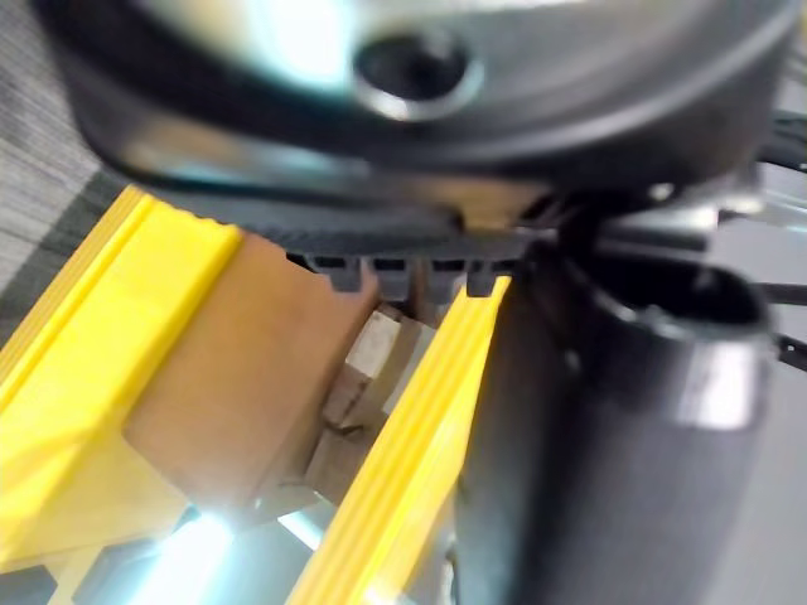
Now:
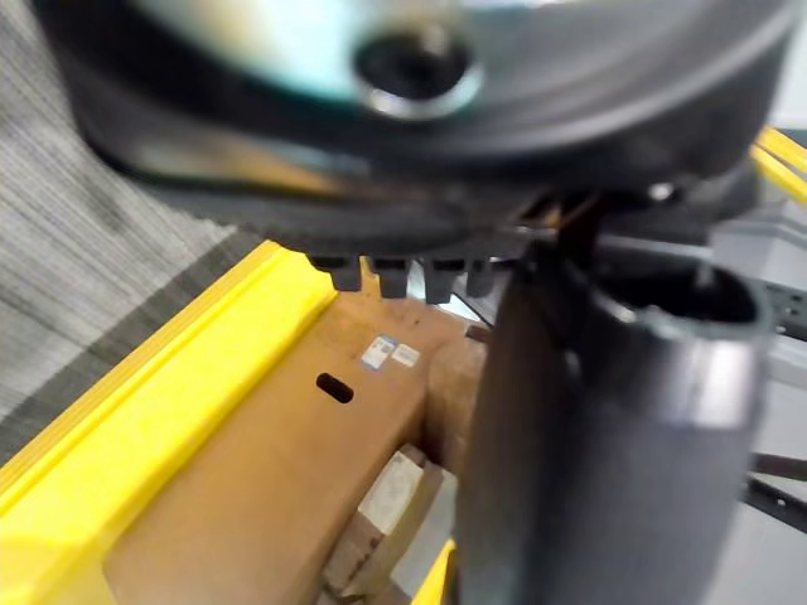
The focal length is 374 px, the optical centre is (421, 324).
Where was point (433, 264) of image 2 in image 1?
on the gripper
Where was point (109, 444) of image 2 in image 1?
[92, 328]
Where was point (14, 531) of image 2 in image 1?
[26, 415]
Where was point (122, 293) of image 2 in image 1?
[56, 173]
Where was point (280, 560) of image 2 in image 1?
[282, 409]
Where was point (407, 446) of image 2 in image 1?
[383, 306]
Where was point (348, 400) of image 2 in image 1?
hidden
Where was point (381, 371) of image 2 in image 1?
hidden
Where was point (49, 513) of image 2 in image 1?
[56, 396]
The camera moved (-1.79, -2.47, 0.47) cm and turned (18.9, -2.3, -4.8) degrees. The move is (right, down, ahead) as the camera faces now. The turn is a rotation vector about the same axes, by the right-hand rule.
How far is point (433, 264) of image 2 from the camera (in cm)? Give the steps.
Match in image 1: it moves with the camera, so can't triangulate
Depth by eye ≈ 11.2 cm
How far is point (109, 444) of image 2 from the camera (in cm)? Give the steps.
Match in image 1: (92, 328)
Lens distortion: small
Without the rotation = (92, 328) rotated by (-18.9, 2.3, 4.8) degrees = (99, 426)
Parallax in y = 426 - 444 = -18 px
Pixels from centre = 426 - 324 = 102 px
Depth = (focal length · move down - pixels from centre · move ahead) / parallax = (374 · (-2.47) - 102 · 0.47) / (-18) = (-923.78 - 47.94) / (-18) = -971.72 / (-18) = 54.0 cm
